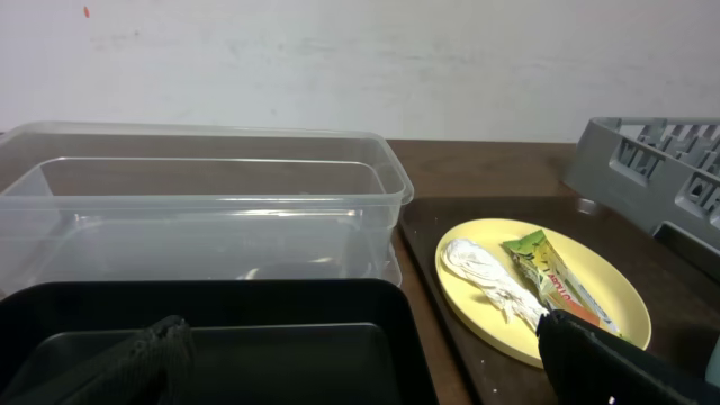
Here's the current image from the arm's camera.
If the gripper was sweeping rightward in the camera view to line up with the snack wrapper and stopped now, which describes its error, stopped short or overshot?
Stopped short.
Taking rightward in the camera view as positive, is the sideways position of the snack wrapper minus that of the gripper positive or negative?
Positive.
